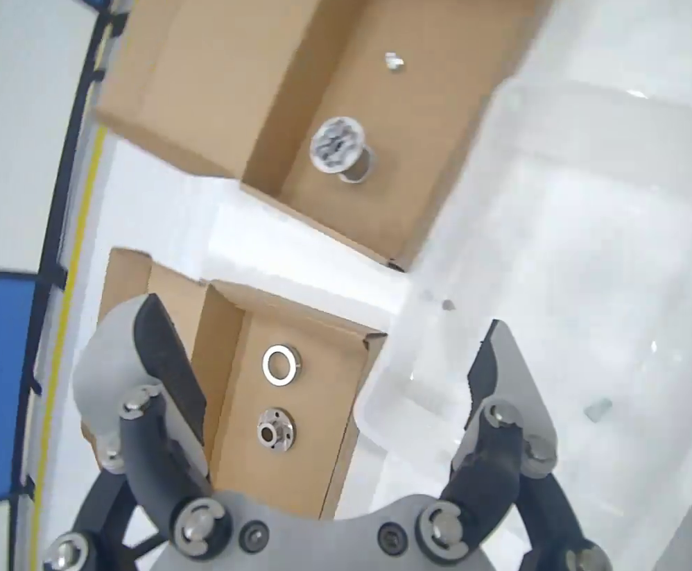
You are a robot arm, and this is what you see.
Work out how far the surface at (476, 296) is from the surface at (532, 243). roughly 67 mm
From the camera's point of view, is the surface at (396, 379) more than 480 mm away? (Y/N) N
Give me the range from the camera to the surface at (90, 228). roughly 1521 mm
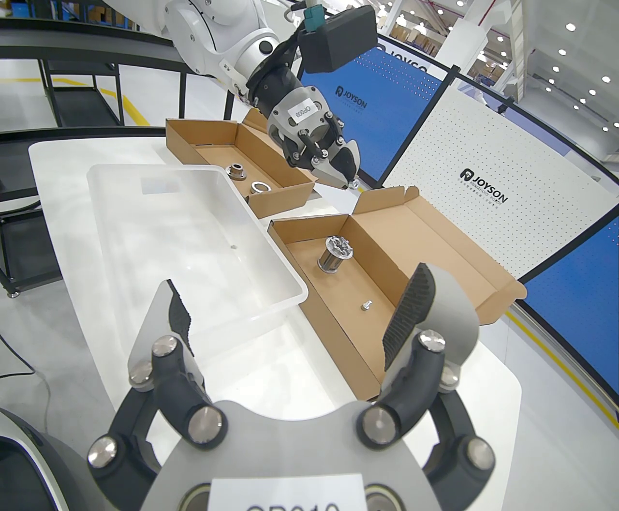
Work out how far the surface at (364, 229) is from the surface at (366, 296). roughly 142 mm
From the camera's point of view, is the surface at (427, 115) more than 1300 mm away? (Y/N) Y
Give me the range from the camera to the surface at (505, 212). roughly 1636 mm
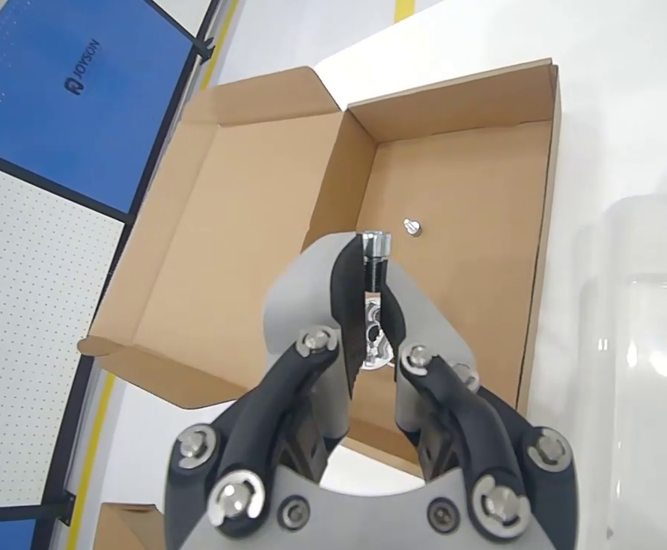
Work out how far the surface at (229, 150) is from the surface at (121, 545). roughly 467 mm
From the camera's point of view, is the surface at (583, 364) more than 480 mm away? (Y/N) N
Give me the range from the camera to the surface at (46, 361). roughly 1582 mm
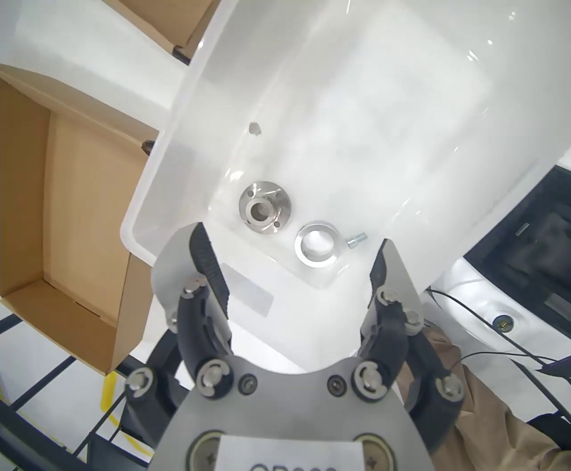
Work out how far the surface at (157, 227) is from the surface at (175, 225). roughly 22 mm
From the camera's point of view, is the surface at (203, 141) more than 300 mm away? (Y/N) N
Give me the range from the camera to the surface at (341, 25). roughly 173 mm
